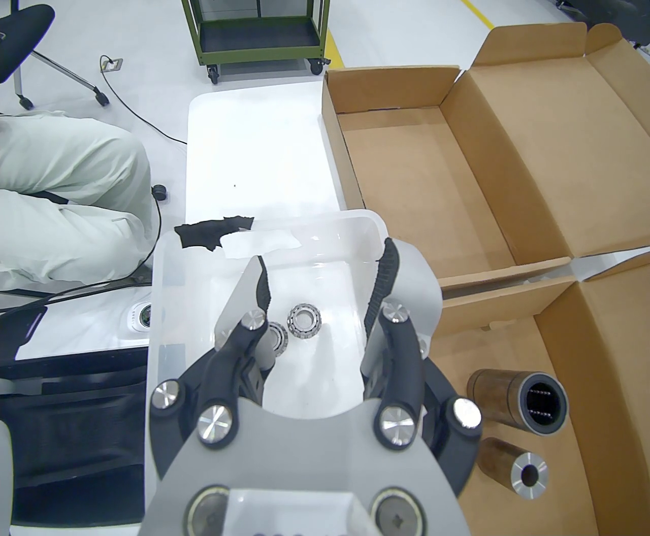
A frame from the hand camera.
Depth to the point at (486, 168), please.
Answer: Depth: 32.2cm.
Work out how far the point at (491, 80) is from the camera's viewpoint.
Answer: 31.6cm from the camera.
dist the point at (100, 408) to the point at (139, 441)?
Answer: About 10.8cm apart.
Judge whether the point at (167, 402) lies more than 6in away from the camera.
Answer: No.
